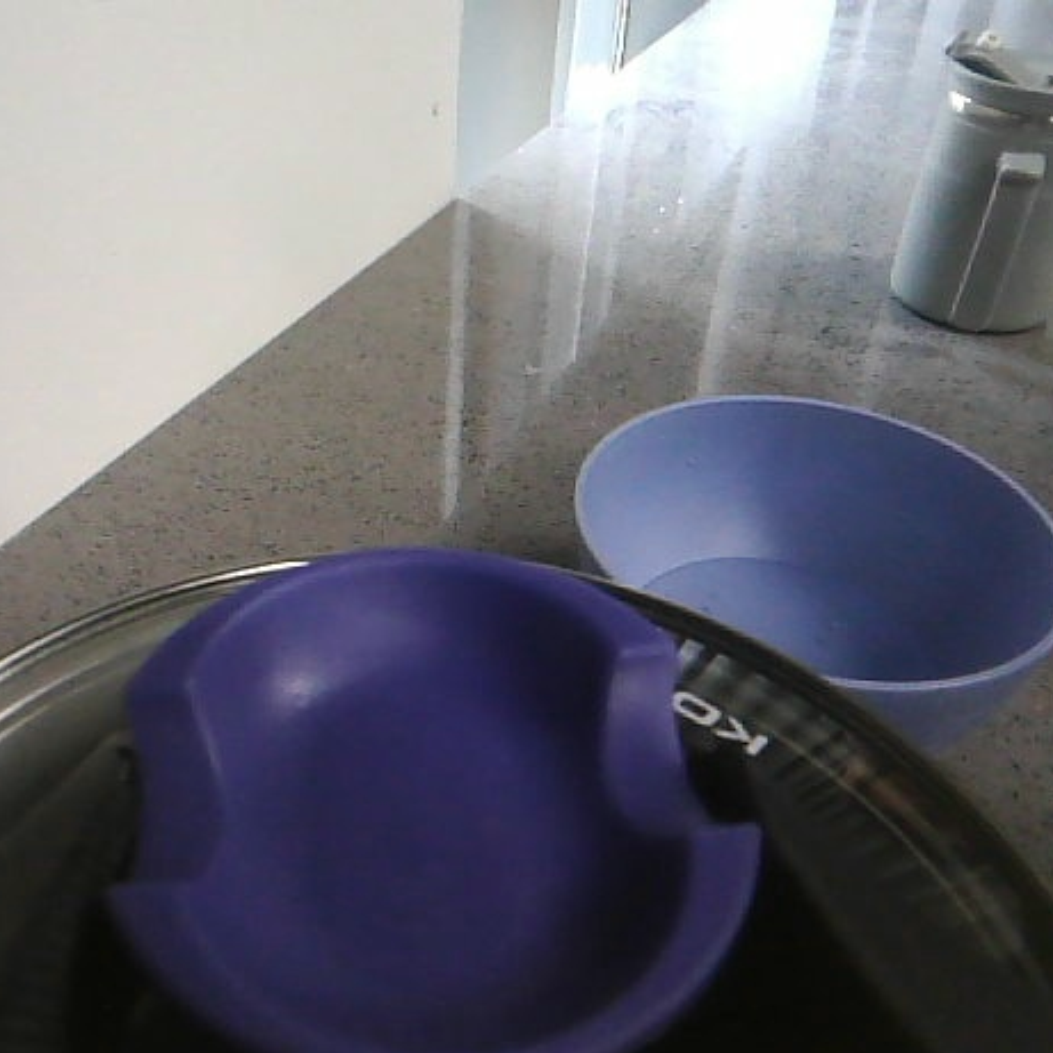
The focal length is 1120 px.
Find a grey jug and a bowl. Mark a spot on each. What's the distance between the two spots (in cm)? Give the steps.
Grey jug: pixel (1010, 186), depth ≈ 56.2 cm
Bowl: pixel (839, 551), depth ≈ 43.1 cm
Offset across the image ≈ 21.9 cm
Depth offset = 56.2 - 43.1 = 13.1 cm
Total distance = √(offset across the image² + depth offset²) = √(21.9² + 13.1²) = 25.5 cm
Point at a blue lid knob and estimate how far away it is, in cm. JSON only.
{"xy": [428, 757], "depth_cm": 10.9}
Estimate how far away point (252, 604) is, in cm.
11.2
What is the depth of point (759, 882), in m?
0.092
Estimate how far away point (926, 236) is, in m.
0.610
